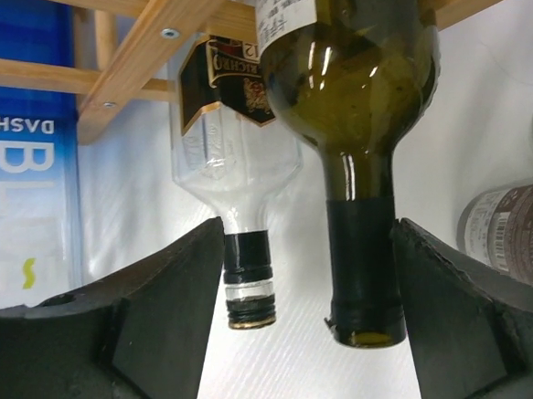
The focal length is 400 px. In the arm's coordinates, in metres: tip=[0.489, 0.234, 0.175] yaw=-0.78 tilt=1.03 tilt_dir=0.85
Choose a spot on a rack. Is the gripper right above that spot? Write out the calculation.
Rack: at (177, 4)
Spot straight below the gripper: (328, 231)
Gap right in the picture ≈ -0.043 m
Gap up in the picture ≈ 0.076 m
Picture right, in the arm's axes = (cos(yaw), sin(yaw)) = (cos(-0.78), sin(-0.78)) = (0.711, -0.703)
Picture up, in the arm's axes = (-sin(yaw), cos(yaw)) = (0.703, 0.711)
Move = gap right × picture right + gap up × picture up = -0.043 × (0.711, -0.703) + 0.076 × (0.703, 0.711) = (0.023, 0.084) m
Target = tip + move = (0.489, 0.234) + (0.023, 0.084) = (0.512, 0.318) m
Distance to move = √(0.023² + 0.084²) = 0.087 m
Lined up (within 0.02 m)? 0.087 ≥ 0.02, so no
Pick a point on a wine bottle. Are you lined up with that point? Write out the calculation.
Wine bottle: at (237, 150)
Spot straight below the gripper: (328, 231)
Gap right in the picture ≈ -0.046 m
Gap up in the picture ≈ 0.043 m
Picture right, in the arm's axes = (cos(yaw), sin(yaw)) = (cos(-0.78), sin(-0.78)) = (0.711, -0.703)
Picture up, in the arm's axes = (-sin(yaw), cos(yaw)) = (0.703, 0.711)
Move = gap right × picture right + gap up × picture up = -0.046 × (0.711, -0.703) + 0.043 × (0.703, 0.711) = (-0.002, 0.063) m
Target = tip + move = (0.489, 0.234) + (-0.002, 0.063) = (0.487, 0.297) m
Distance to move = √((-0.002)² + 0.063²) = 0.063 m
Lined up (within 0.02 m)? 0.063 ≥ 0.02, so no
